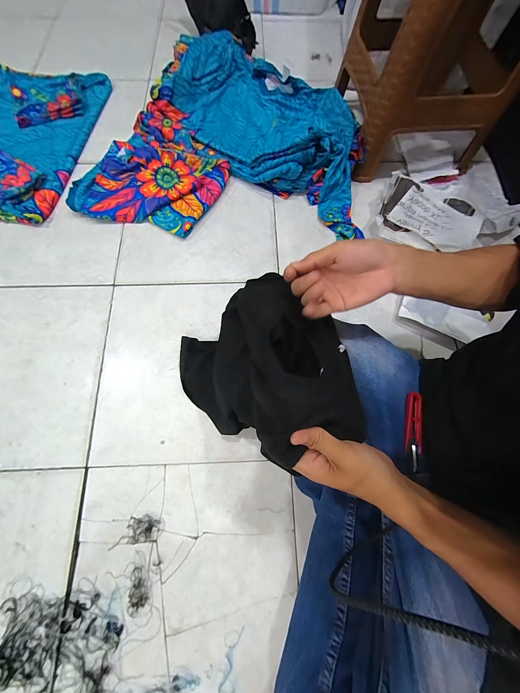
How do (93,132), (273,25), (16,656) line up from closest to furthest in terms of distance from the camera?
(16,656) → (93,132) → (273,25)

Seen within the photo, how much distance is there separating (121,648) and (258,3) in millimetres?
1878

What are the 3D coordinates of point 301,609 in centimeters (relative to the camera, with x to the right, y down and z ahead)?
(5.0, 31.6, 28.3)

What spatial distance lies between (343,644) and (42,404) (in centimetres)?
62.0

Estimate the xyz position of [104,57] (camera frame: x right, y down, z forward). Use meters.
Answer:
(-0.637, -1.180, 0.963)

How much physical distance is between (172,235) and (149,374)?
1.158ft

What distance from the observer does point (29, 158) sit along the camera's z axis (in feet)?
2.091

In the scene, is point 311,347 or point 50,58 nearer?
point 311,347

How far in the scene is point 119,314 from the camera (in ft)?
1.790

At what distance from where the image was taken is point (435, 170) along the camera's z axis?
0.670m

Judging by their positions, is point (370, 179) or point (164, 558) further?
point (370, 179)

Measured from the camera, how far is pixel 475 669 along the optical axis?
24.7 cm

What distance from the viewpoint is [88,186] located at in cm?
60.3

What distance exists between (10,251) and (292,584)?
95.6cm

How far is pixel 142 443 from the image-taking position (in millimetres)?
473

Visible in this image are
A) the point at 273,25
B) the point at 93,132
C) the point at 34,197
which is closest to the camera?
the point at 34,197

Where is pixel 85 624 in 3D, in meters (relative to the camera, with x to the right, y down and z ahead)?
(-0.290, 0.462, 0.391)

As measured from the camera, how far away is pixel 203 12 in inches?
29.88

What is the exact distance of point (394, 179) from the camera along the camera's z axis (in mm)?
633

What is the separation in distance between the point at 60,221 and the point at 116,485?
0.657m

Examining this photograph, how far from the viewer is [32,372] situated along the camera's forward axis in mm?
501

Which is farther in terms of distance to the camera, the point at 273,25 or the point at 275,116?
the point at 273,25

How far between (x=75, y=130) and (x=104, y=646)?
1.194 meters
